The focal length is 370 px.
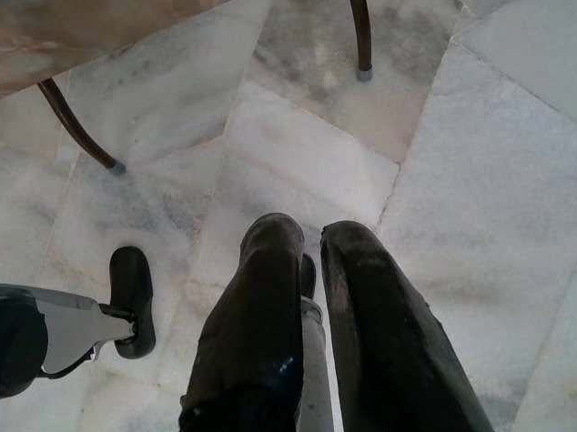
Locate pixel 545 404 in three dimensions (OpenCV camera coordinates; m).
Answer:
(0.424, 0.311, 0.612)

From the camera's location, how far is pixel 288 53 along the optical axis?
0.64m

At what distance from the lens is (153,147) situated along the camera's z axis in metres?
0.66

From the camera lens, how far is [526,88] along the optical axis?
62.4 centimetres

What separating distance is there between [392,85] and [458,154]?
162 millimetres

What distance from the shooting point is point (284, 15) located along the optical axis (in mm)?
639

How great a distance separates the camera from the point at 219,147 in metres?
0.65

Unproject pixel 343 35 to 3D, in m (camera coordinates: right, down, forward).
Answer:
(0.095, -0.312, 0.632)

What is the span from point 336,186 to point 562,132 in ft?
1.30

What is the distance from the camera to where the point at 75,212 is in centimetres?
67.2

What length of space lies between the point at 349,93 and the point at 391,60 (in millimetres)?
92

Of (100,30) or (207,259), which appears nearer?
(100,30)

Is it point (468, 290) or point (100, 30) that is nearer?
point (100, 30)

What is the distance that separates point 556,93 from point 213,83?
1.938 ft

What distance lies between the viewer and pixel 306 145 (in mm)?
639

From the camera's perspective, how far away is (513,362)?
2.022 feet

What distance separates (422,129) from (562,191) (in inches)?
10.14

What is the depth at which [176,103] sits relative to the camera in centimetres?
65.4

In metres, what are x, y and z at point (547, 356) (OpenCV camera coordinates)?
(0.430, 0.234, 0.613)

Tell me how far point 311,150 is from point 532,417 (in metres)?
0.58

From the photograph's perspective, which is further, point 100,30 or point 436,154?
point 436,154
